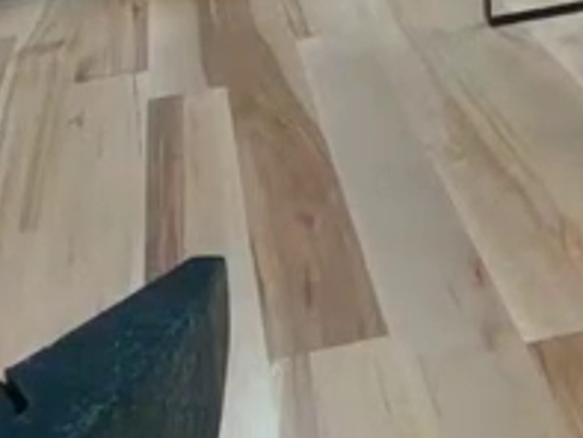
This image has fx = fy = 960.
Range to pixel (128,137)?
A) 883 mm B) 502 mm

B

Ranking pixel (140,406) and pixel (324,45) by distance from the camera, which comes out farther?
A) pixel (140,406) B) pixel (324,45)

B

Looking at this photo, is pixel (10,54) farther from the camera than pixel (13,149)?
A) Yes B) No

A

